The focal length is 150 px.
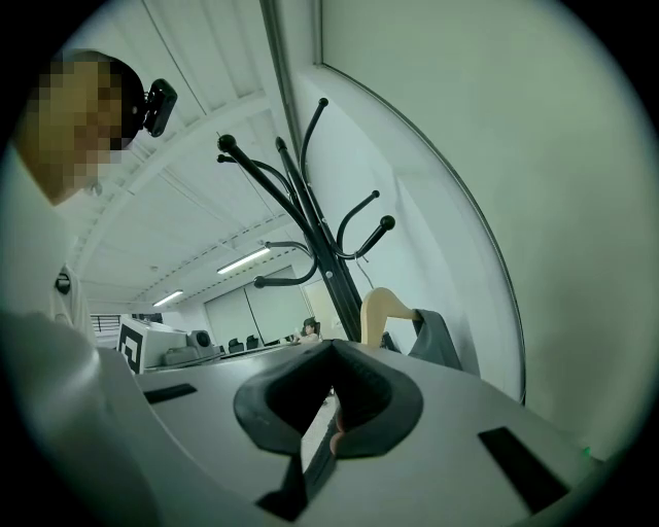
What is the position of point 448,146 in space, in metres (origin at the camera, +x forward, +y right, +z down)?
(0.312, 0.327, -0.324)

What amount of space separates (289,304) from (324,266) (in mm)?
4212

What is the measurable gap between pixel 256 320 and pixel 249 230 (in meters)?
2.824

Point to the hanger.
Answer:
(386,307)

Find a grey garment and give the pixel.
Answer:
(441, 342)

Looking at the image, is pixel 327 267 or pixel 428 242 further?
pixel 428 242

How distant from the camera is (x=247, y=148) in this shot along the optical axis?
121.1 centimetres

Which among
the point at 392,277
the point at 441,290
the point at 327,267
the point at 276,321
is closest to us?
the point at 327,267

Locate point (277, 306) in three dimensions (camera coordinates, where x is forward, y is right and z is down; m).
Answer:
(4.156, -1.506, 1.225)

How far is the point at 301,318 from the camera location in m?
4.072

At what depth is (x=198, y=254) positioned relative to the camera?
2420mm

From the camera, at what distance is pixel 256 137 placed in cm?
114.7

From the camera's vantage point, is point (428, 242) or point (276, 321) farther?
point (276, 321)

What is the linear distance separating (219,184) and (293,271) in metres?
3.037

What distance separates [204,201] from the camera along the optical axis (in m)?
1.519

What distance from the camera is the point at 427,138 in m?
0.359

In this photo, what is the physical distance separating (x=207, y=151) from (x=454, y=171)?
1.809 meters

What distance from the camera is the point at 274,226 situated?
2563 mm

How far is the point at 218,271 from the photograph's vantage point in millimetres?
2664
